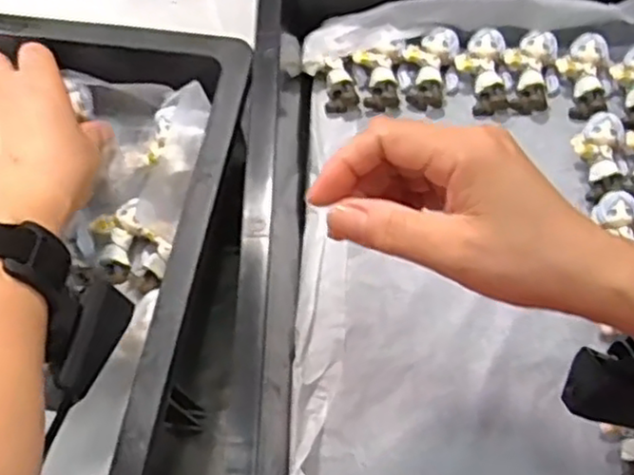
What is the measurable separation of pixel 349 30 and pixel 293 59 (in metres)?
0.045

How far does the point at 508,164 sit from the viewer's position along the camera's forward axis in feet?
0.860

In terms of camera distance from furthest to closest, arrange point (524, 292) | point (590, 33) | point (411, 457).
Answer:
point (590, 33)
point (411, 457)
point (524, 292)

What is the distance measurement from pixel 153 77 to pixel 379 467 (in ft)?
0.913

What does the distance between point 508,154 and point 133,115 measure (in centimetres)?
29.6

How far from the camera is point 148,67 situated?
17.55 inches

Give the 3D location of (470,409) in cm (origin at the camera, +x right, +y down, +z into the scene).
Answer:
(9.5, 10.6, 38.9)

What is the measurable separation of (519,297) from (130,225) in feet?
0.916

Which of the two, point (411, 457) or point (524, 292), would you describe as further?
point (411, 457)

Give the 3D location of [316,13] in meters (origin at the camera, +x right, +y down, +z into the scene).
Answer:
(0.003, -0.156, 0.503)

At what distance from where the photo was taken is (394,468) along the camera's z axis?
379 mm

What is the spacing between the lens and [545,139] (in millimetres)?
474

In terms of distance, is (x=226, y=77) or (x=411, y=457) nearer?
(x=411, y=457)

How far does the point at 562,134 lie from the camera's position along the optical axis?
1.535 feet

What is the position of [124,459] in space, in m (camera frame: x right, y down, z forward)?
(-0.090, 0.106, 0.317)

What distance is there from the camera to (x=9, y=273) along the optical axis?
0.308 m

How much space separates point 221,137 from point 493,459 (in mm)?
247

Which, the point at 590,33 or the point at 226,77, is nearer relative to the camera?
the point at 226,77

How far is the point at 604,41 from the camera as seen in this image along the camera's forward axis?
471mm

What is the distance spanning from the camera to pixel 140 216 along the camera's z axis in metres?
0.454

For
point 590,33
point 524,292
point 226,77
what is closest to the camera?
point 524,292

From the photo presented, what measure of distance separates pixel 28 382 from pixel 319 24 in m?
0.326

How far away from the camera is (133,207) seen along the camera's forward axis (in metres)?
0.455
